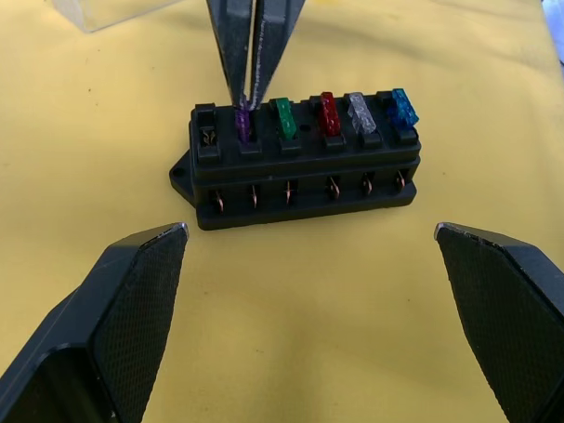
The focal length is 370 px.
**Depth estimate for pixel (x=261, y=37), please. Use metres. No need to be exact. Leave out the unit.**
0.12

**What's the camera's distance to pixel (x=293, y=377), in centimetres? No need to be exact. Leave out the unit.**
12

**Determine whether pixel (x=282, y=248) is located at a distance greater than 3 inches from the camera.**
yes

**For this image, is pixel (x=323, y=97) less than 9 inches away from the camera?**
yes

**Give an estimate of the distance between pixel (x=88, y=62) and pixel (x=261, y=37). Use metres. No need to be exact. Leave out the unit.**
0.13

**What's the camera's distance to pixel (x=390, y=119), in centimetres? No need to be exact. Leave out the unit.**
15

